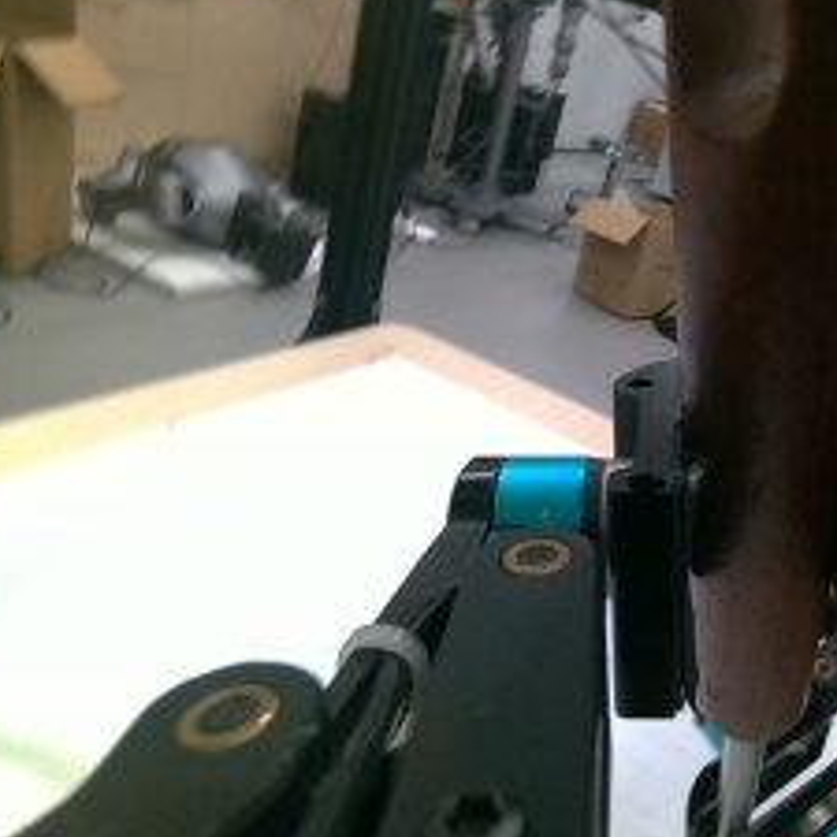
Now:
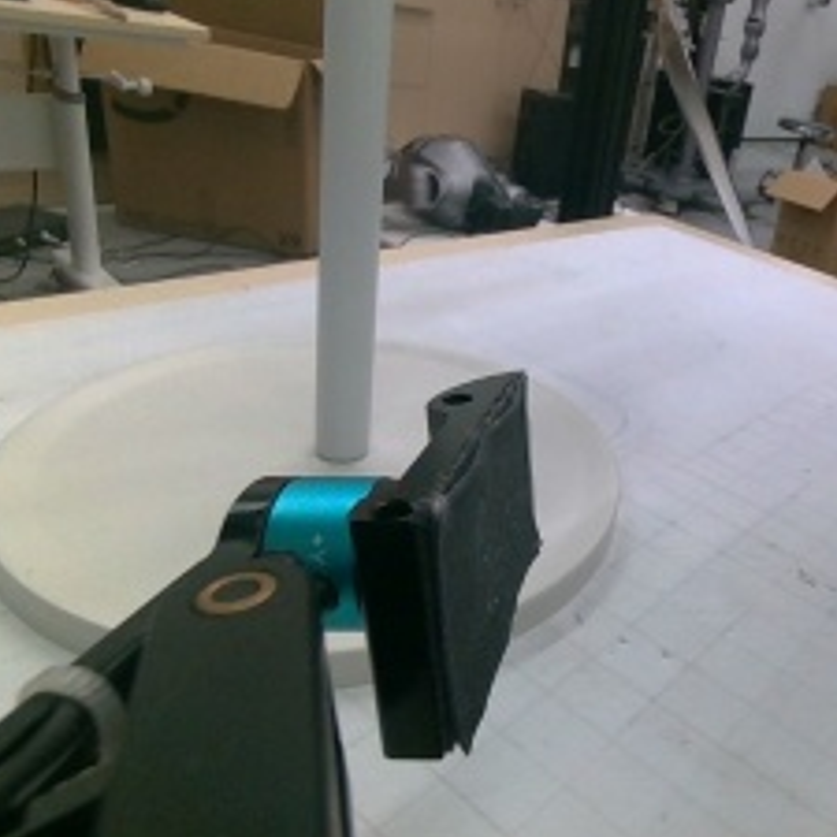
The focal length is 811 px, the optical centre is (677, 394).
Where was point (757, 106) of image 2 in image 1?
[569, 116]
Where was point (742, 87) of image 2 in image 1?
[553, 99]
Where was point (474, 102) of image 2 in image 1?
[245, 98]
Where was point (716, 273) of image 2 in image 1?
[453, 442]
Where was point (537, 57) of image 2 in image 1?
[323, 54]
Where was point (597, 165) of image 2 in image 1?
[368, 211]
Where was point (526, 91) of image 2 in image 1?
[309, 90]
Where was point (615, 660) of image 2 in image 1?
out of view
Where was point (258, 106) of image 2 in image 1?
out of view
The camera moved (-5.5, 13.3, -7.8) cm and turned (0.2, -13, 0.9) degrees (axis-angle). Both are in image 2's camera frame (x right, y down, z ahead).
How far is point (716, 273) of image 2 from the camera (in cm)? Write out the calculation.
In image 1: (453, 442)
Lens distortion: small
Corrected for the turn = (453, 442) rotated by (-0.2, 13, -0.9) degrees = (643, 445)
Parallax in y = 445 - 273 = 172 px
Pixels from centre = 445 - 394 = 51 px
Depth = (focal length · move down - pixels from centre · move ahead) / parallax = (811 · 13.3 - 51 · (-7.8)) / 172 = (10786.3 - (-397.8)) / 172 = 11184.1 / 172 = 65.0 cm
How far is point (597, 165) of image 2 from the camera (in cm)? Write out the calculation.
In image 1: (368, 211)
Lens distortion: small
Corrected for the turn = (368, 211) rotated by (-0.2, 13, -0.9) degrees = (563, 228)
Parallax in y = 228 - 165 = 63 px
Pixels from centre = 228 - 394 = -166 px
Depth = (focal length · move down - pixels from centre · move ahead) / parallax = (811 · 13.3 - (-166) · (-7.8)) / 63 = (10786.3 - 1294.8) / 63 = 9491.5 / 63 = 150.7 cm
